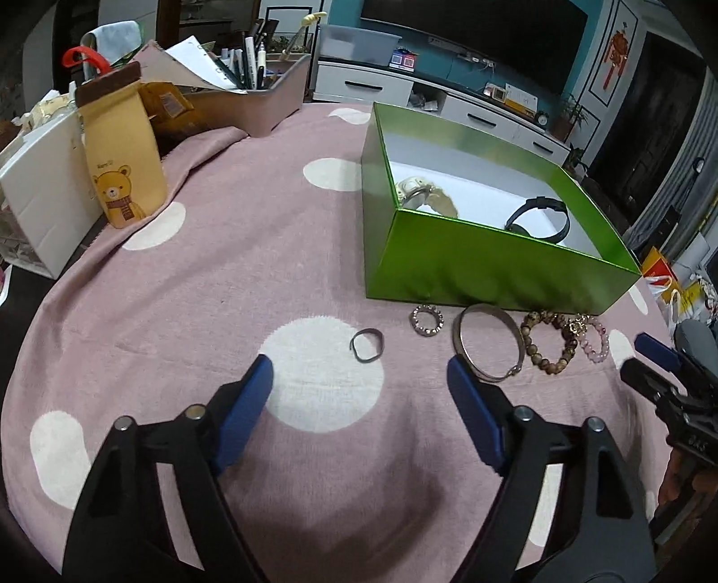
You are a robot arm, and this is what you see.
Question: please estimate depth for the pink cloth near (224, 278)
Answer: Approximately 16.8 centimetres

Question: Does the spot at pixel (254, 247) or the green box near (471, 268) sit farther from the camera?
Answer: The spot at pixel (254, 247)

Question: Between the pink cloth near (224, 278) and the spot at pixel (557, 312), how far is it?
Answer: Approximately 27.9 centimetres

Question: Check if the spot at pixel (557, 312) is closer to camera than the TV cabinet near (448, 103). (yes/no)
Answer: Yes

